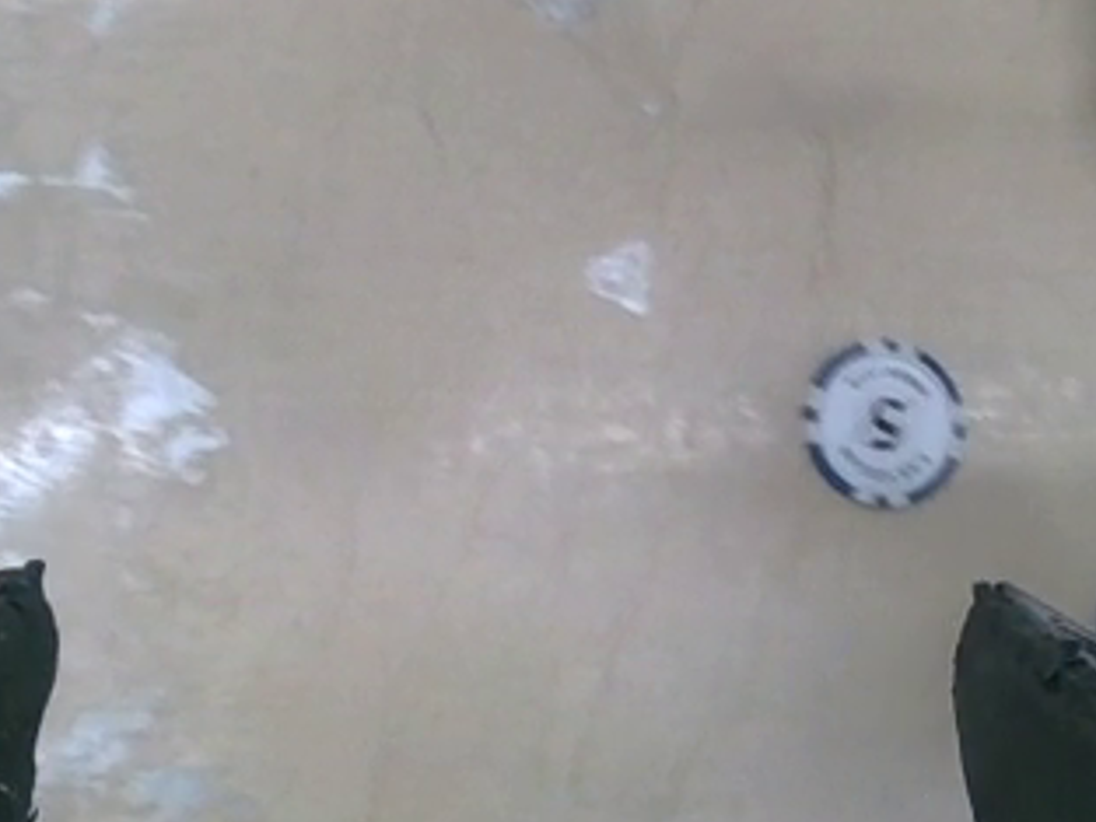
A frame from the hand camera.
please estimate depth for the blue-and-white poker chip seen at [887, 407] 362 mm
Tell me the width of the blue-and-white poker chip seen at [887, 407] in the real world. 41 mm
